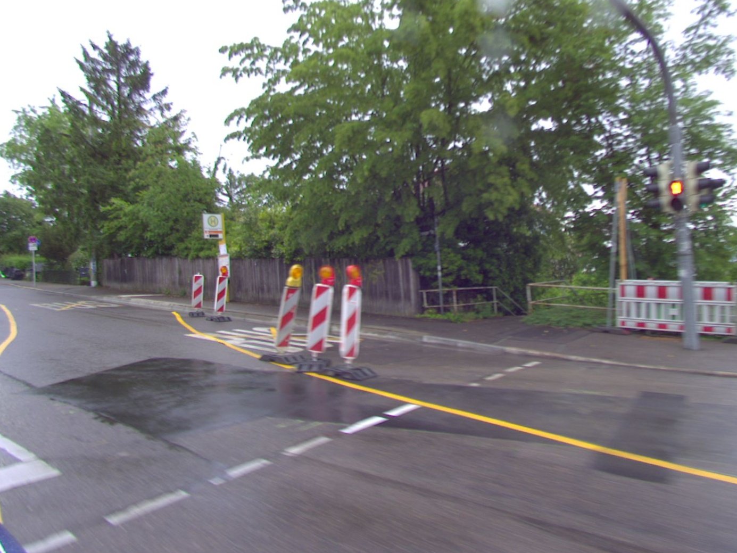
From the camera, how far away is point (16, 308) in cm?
2060

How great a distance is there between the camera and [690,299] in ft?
28.8

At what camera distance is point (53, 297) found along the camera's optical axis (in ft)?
87.0

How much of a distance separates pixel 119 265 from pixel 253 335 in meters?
20.1

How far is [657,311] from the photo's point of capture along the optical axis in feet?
41.2

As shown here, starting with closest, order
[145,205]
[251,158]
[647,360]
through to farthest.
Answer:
[647,360], [251,158], [145,205]

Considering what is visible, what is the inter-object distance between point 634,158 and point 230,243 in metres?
15.7

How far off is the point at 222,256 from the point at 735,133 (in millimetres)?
17157

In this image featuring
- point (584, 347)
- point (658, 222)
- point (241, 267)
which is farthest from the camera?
point (241, 267)

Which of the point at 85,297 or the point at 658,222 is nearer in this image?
the point at 658,222

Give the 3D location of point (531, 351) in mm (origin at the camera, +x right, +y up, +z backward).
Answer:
(3000, -1337, -9603)

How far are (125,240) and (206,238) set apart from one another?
6003mm

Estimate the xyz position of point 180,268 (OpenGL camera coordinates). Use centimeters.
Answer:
(-842, 36, -2467)

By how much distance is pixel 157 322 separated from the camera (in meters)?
16.1

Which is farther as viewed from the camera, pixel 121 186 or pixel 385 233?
pixel 121 186

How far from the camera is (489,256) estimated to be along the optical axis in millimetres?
16013

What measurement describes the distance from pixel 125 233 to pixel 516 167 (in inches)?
739

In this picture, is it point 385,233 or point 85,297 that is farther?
point 85,297

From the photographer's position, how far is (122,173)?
1090 inches

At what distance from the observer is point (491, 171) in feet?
41.2

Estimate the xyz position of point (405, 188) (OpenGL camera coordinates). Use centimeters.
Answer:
(110, 247, -1525)

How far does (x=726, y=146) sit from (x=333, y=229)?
33.1 ft

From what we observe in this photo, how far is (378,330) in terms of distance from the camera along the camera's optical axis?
40.7 ft
